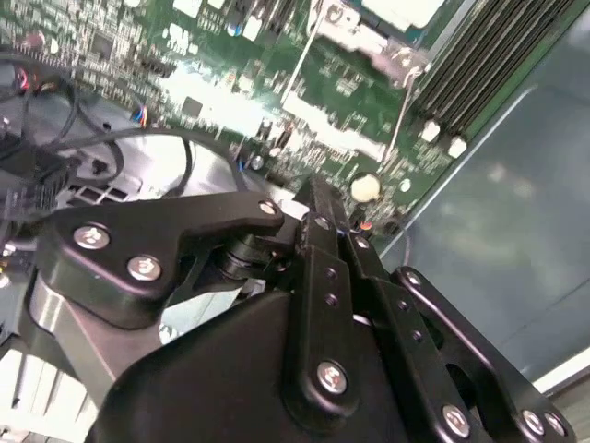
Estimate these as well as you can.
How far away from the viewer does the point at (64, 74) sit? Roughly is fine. 21 centimetres
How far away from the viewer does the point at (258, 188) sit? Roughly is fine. 27 centimetres
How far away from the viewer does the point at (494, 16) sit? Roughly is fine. 19 centimetres
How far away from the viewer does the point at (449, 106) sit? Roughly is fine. 22 centimetres
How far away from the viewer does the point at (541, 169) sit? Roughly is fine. 17 centimetres
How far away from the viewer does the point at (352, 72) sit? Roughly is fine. 21 centimetres
